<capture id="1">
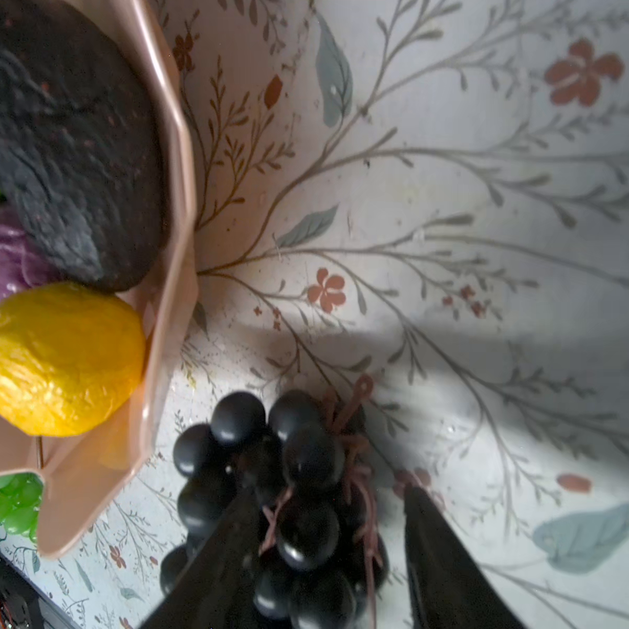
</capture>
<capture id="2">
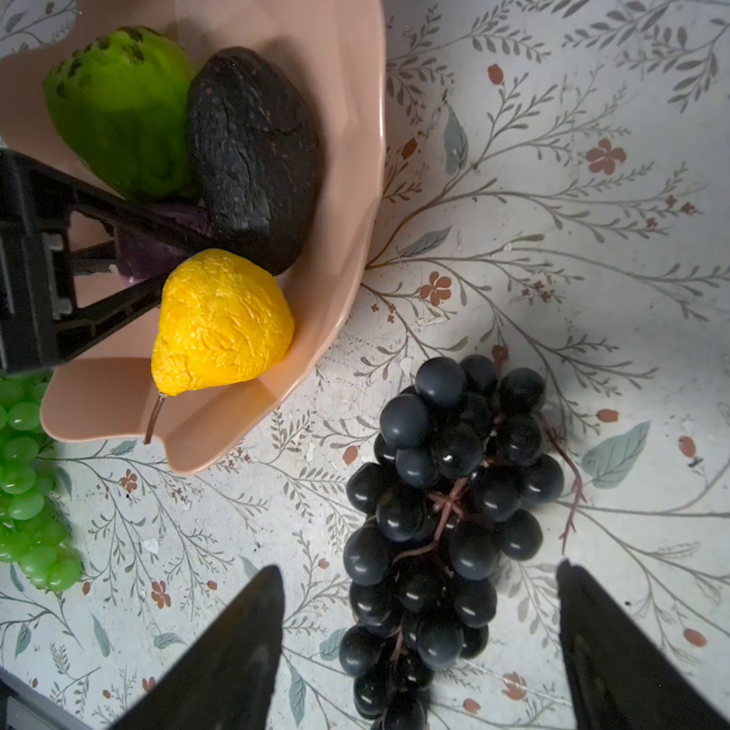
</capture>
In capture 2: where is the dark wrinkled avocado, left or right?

left

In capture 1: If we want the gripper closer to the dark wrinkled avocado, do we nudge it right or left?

left

